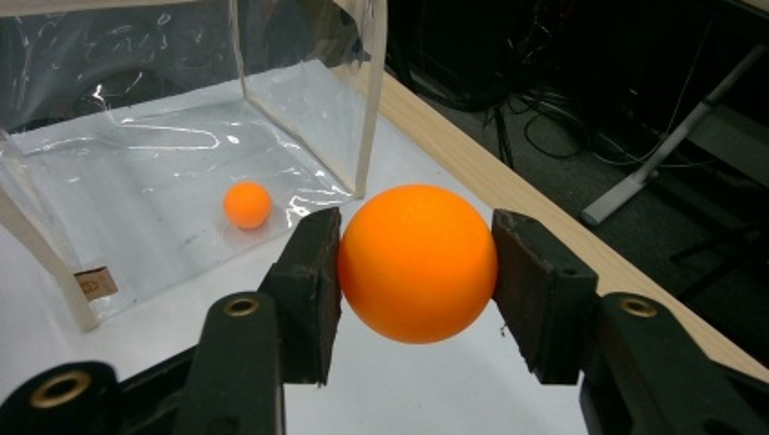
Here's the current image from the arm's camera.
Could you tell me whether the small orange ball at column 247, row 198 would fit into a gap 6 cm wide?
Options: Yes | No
Yes
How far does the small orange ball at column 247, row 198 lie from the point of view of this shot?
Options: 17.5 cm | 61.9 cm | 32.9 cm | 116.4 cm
32.9 cm
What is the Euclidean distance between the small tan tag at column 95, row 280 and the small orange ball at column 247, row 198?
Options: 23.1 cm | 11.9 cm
11.9 cm
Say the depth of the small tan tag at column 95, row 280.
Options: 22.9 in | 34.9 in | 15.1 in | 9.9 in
9.9 in
